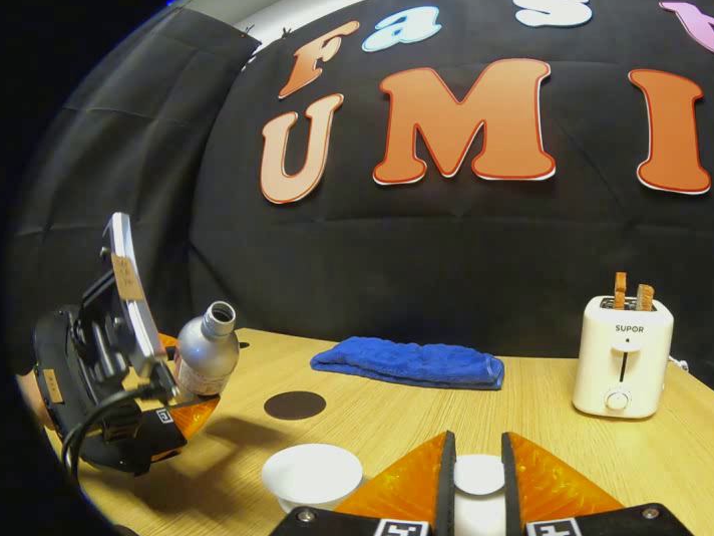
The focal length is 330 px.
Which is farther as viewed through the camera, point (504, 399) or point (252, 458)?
point (504, 399)

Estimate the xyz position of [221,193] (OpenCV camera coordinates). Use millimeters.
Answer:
(-501, -293, 1039)

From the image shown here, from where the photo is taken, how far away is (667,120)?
0.999ft

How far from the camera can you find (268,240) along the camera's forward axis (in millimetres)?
883

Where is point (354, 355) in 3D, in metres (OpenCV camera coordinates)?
(-0.012, 0.190, 0.606)

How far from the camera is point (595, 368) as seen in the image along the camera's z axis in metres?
0.295

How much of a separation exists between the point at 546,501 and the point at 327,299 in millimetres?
738

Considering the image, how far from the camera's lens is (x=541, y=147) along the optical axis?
0.476 metres

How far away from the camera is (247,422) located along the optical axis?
0.408m

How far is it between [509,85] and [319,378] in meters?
0.743

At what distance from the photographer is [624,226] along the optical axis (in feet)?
1.322

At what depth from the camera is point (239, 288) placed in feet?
3.202

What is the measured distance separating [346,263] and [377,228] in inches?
4.72

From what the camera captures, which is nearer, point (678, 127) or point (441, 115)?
point (678, 127)

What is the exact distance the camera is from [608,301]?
0.391m

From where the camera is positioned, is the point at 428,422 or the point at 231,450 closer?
the point at 231,450

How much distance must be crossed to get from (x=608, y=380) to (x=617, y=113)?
1.709 feet
